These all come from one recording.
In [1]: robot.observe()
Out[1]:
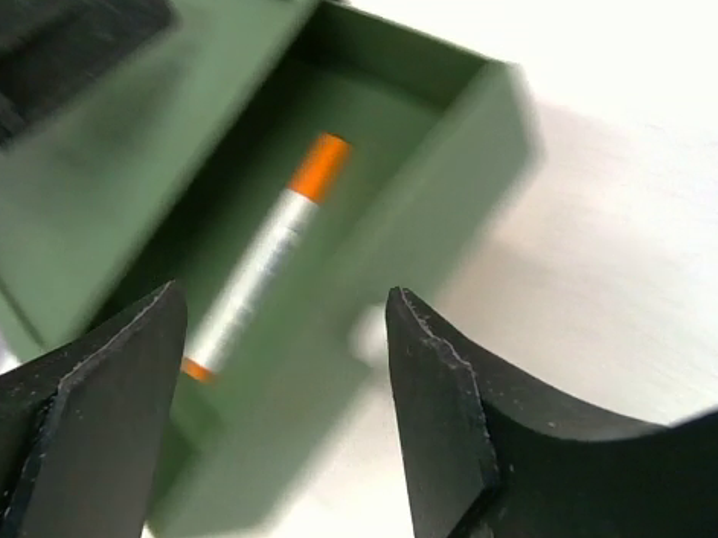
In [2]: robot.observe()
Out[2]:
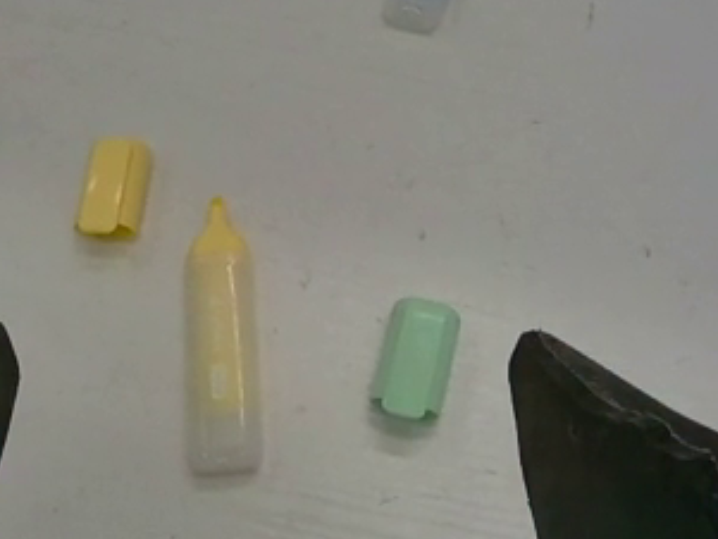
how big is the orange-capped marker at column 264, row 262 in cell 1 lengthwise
13 centimeters
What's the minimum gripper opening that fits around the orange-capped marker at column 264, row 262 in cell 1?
2 centimeters
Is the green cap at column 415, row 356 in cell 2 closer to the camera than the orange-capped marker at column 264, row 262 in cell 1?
No
